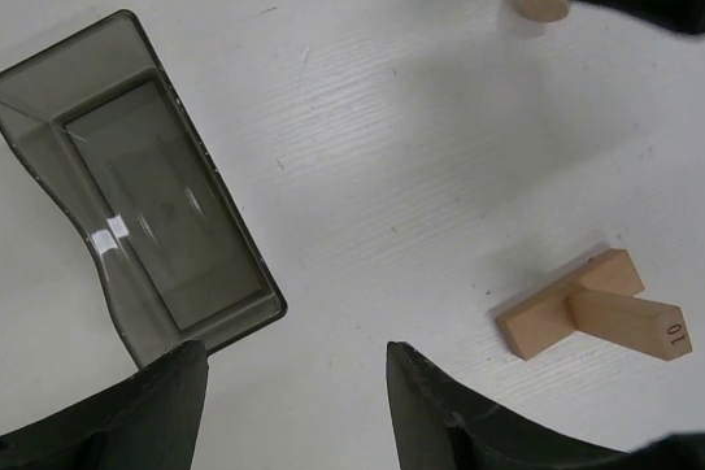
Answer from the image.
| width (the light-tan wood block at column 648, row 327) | 26 millimetres |
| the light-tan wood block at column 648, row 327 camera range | 248 millimetres |
